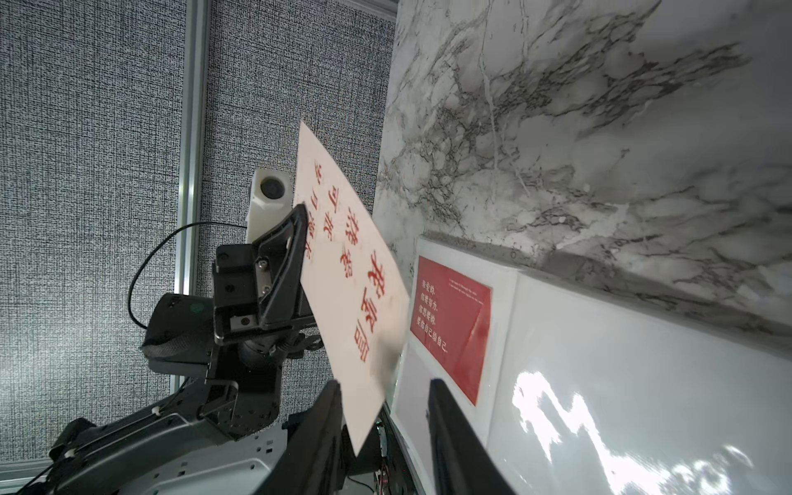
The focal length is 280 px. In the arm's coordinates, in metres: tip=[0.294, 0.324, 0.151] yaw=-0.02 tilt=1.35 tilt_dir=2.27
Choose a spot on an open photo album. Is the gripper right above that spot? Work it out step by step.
Open photo album: pixel (642, 385)
Where the gripper would land: (639, 387)
Gap right in the picture ≈ 0.001 m
Gap up in the picture ≈ 0.001 m
Picture right, in the arm's axes = (cos(yaw), sin(yaw)) = (cos(-0.02), sin(-0.02)) = (1.000, -0.020)
Picture up, in the arm's axes = (-sin(yaw), cos(yaw)) = (0.020, 1.000)
Move = gap right · picture right + gap up · picture up = 0.001 · (1.000, -0.020) + 0.001 · (0.020, 1.000) = (0.001, 0.001) m
Target = tip + move = (0.294, 0.324) + (0.001, 0.001) = (0.295, 0.325) m
Length of the move = √(0.001² + 0.001²) = 0.001 m
Lined up (within 0.02 m)? 0.001 < 0.02, so yes
